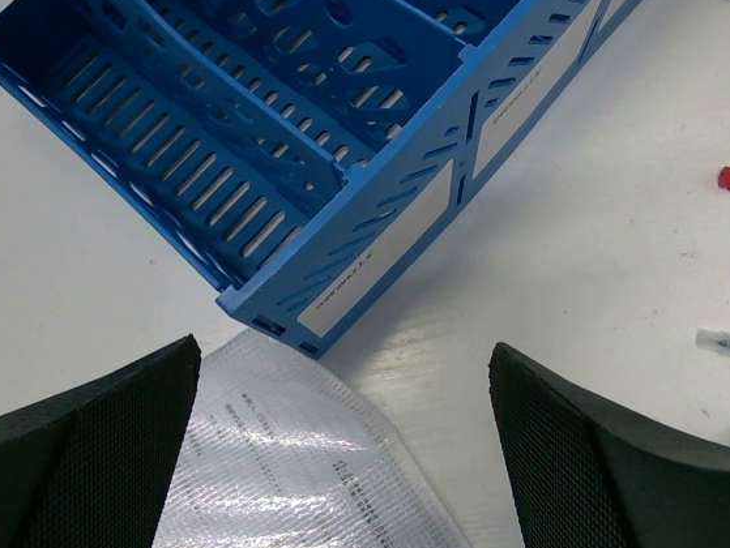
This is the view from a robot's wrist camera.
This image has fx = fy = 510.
**Determine whether the spot at pixel (115, 437) or the spot at pixel (650, 172) is closer to the camera.**
The spot at pixel (115, 437).

**quick q: the spot at pixel (547, 453) under 7 in from the cam? Reply YES or NO.**
YES.

**Tell me how far into the scene the spot at pixel (452, 484) sits, measured from the camera. Measure in inches.**
Approx. 9.5 in.

